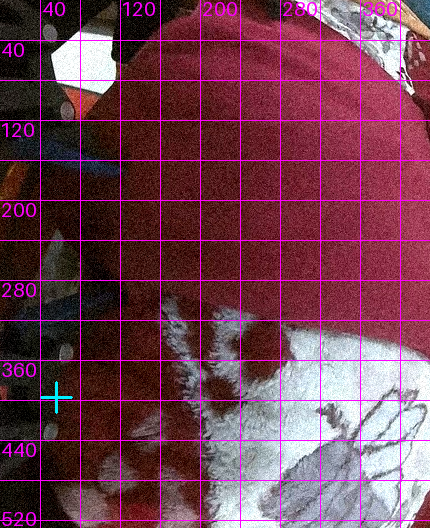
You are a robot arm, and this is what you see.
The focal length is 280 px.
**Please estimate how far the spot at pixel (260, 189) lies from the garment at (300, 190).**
2.4 cm.

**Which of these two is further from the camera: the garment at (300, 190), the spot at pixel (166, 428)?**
The garment at (300, 190).

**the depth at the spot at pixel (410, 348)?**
13.9 cm.

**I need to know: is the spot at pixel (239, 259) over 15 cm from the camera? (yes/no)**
No.

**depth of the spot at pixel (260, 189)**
13.2 cm.

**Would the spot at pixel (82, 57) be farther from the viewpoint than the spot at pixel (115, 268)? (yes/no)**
Yes.

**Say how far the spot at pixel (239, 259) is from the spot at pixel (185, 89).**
10.6 cm.

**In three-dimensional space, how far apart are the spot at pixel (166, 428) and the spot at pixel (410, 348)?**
14.9 cm.

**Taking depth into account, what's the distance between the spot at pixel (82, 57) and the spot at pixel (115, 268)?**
96.2 cm.

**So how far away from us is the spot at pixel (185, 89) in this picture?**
13.9 cm.

